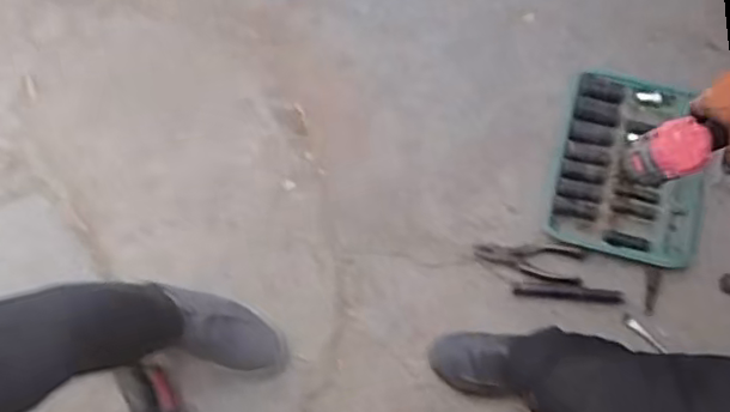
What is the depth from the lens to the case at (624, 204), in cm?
131.3
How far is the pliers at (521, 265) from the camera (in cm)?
128.6
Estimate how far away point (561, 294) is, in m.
1.26
